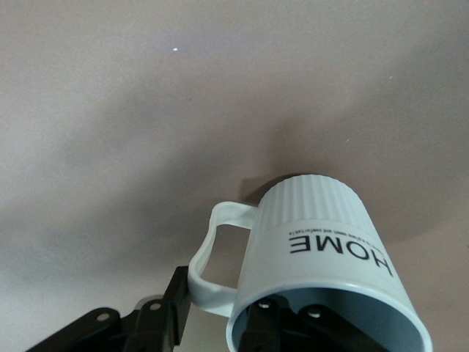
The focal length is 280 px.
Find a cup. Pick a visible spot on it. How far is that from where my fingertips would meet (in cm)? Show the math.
Where the fingertips would meet: at (217, 280), depth ≈ 16.4 cm
Cup: at (316, 252), depth ≈ 12.6 cm
Forward = object depth - fingertip depth = 12.6 - 16.4 = -3.8 cm
Right of the fingertips ≈ 4.7 cm
Down from the fingertips ≈ -2.6 cm
Total distance = √(forward² + right² + down²) = √((-3.8)² + 4.7² + (-2.6)²) = 6.6 cm
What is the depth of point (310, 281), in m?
0.111
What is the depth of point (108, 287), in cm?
28.8
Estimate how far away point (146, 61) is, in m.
0.182
